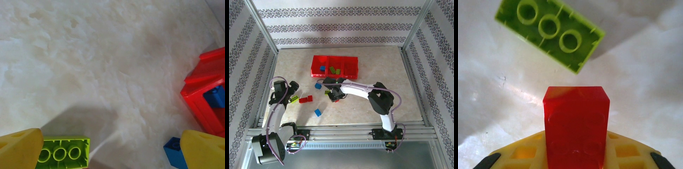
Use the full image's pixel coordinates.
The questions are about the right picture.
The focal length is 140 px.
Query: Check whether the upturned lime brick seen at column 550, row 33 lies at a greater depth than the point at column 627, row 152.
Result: yes
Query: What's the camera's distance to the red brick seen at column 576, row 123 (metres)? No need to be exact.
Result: About 0.06 m from the camera.
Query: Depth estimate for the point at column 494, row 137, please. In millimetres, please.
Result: Roughly 138 mm from the viewpoint.
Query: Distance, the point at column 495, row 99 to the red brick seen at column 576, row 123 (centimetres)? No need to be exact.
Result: They're about 9 cm apart.
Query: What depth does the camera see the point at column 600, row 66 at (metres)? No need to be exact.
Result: 0.11 m, roughly.
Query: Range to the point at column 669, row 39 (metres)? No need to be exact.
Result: Somewhere near 0.10 m.
